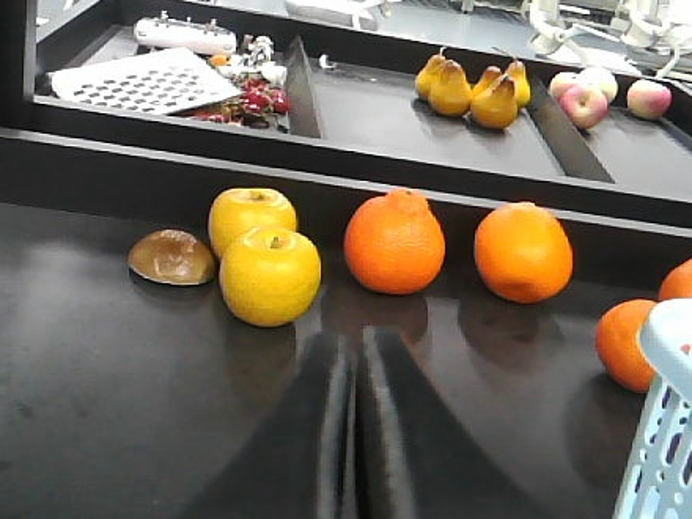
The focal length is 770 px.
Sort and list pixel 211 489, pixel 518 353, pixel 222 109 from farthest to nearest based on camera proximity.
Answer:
1. pixel 222 109
2. pixel 518 353
3. pixel 211 489

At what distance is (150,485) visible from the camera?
479mm

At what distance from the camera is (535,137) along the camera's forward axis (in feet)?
4.231

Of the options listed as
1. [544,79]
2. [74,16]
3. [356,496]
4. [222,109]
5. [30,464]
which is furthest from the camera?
[544,79]

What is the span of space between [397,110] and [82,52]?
0.517 meters

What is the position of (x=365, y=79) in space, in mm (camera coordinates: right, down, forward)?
(37, -338, 1435)

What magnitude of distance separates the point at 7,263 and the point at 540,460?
455 millimetres

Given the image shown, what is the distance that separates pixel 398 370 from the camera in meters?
0.104

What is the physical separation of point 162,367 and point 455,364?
0.778 ft

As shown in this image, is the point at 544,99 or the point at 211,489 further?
the point at 544,99

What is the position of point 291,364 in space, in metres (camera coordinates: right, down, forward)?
(-0.042, 0.081, 0.613)

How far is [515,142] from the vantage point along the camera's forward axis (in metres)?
1.240

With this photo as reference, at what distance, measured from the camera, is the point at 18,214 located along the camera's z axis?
742mm

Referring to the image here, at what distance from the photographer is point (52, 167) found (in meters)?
0.746

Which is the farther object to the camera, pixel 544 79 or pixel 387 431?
pixel 544 79

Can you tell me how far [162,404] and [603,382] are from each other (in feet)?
1.206

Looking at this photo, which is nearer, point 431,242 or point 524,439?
point 524,439

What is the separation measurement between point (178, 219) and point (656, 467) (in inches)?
19.70

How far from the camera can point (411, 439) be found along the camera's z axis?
86 millimetres

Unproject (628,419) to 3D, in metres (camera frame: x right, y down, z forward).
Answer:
(0.224, 0.126, 0.631)

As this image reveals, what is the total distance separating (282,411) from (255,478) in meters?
0.015

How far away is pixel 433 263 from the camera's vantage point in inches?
28.18

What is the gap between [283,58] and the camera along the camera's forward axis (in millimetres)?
1425
